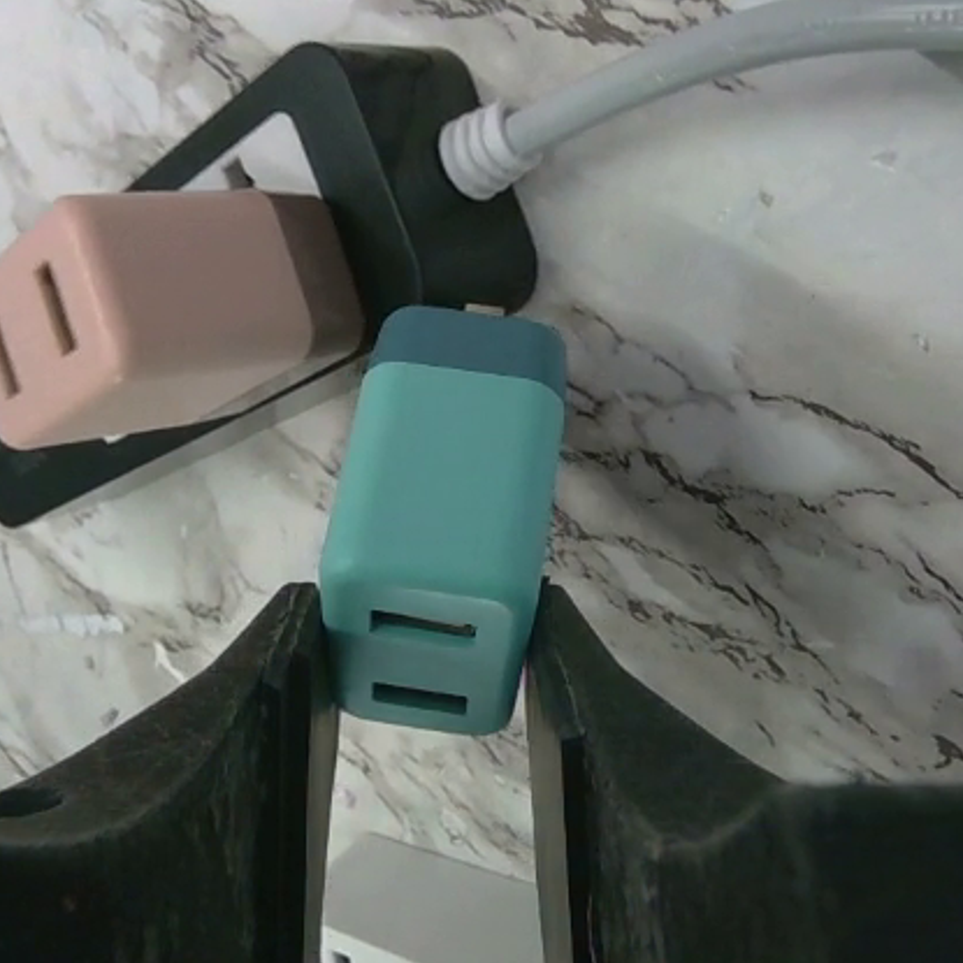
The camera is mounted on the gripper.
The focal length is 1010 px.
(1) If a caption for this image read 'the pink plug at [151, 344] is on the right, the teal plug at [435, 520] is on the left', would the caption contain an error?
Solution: yes
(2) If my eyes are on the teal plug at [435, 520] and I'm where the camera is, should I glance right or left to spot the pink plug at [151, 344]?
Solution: left
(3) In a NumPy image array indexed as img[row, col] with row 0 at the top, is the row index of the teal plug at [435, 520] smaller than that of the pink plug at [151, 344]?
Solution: no
